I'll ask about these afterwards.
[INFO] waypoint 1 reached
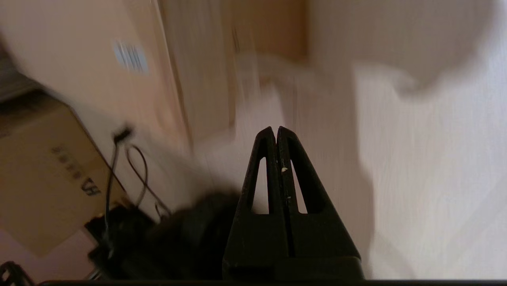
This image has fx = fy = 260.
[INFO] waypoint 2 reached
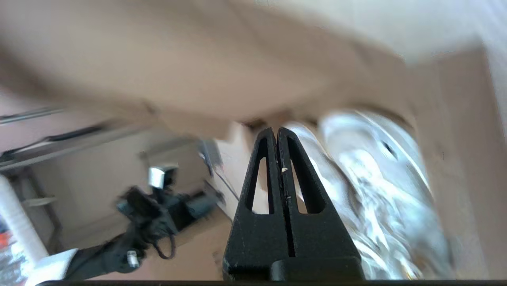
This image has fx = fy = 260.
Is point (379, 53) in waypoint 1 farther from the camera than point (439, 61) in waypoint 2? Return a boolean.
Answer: false
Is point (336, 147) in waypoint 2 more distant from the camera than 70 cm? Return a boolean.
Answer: false
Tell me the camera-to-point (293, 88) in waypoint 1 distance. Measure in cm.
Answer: 27.0
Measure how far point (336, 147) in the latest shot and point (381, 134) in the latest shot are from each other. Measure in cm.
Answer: 6.3
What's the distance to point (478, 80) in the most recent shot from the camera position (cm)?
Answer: 21.4
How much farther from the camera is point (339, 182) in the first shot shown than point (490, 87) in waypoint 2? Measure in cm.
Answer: 8.6
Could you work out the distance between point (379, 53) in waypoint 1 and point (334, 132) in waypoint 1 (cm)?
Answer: 8.9
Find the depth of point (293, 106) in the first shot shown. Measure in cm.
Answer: 28.3
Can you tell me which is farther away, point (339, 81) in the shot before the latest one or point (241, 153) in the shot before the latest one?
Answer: point (241, 153) in the shot before the latest one
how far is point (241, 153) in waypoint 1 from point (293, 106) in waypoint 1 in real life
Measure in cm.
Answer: 12.9
